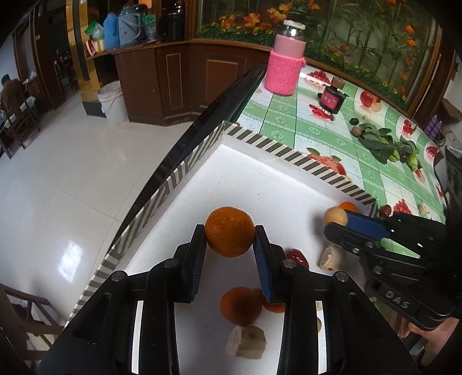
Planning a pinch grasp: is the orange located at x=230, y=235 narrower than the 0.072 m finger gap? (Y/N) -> Y.
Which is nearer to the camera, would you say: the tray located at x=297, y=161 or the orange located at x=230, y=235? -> orange
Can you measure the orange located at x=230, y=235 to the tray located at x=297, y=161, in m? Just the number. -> 0.138
